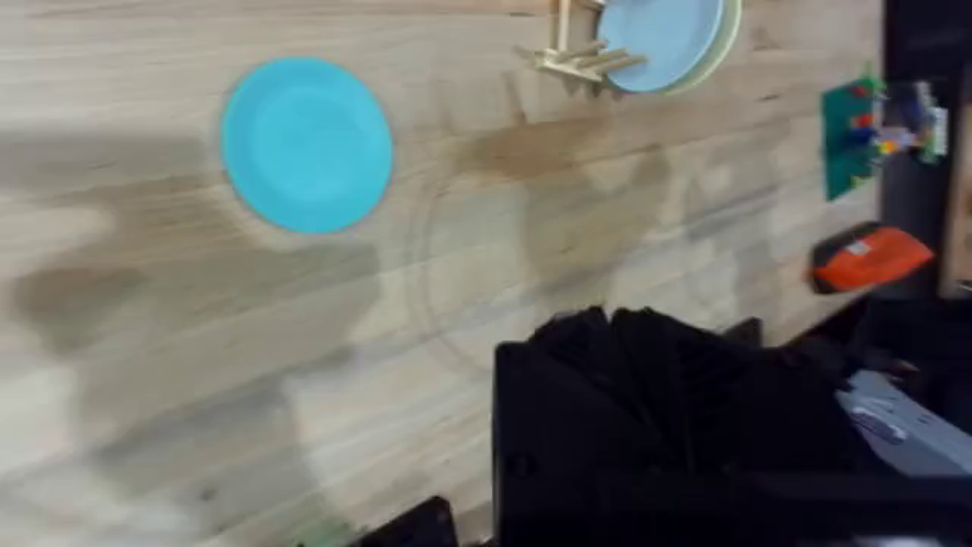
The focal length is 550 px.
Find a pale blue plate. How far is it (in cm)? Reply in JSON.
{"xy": [309, 151], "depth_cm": 37.7}
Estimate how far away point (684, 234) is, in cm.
63.1
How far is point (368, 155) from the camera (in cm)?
39.9
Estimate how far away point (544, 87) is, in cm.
49.3
